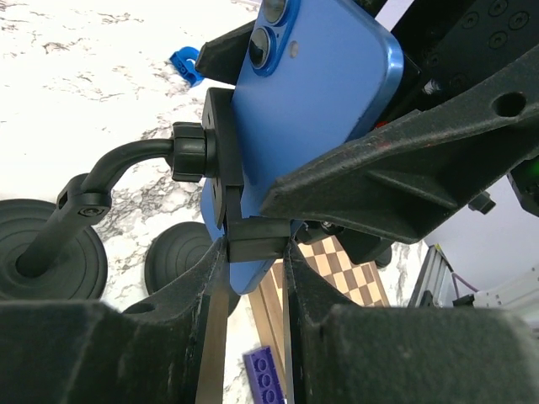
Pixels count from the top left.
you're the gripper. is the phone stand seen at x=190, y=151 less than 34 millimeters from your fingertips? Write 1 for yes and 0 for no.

0

